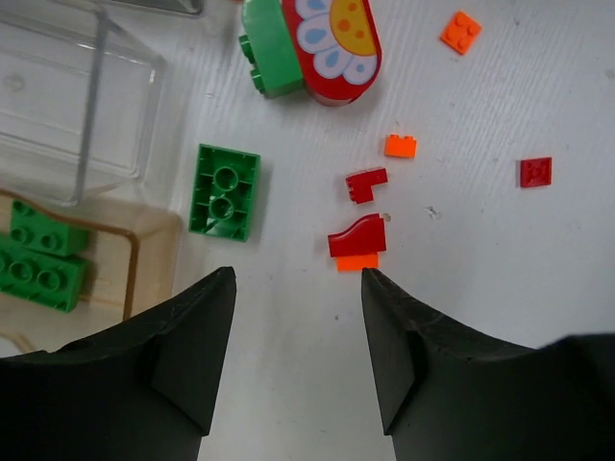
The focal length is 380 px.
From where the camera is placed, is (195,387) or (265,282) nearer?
(195,387)

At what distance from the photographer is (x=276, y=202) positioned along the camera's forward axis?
0.724 ft

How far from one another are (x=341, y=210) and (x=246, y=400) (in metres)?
0.143

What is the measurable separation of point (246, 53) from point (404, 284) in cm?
15.7

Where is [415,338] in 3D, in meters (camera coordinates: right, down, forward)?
(0.022, 0.021, 0.078)

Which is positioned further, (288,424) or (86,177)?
(288,424)

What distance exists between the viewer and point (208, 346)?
0.377 ft

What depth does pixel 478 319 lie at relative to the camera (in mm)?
238

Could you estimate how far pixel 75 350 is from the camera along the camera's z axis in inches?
2.81

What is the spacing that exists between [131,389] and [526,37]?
0.241 m

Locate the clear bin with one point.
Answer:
(68,107)

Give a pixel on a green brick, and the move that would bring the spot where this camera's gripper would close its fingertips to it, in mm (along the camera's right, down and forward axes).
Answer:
(225,190), offset (-39, -40, 49)

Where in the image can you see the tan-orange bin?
[130, 250]

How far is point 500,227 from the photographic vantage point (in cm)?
22.4

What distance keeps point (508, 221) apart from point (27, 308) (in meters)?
0.303

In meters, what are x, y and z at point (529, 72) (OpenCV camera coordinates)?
(0.121, -0.090, 0.204)

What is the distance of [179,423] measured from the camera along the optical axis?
0.090 m

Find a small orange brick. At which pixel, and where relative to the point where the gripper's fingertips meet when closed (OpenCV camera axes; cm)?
(399, 145), offset (5.5, -6.6, 5.7)

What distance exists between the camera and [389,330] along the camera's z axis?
0.319 feet

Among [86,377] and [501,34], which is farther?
[501,34]

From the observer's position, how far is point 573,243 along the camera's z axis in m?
0.226
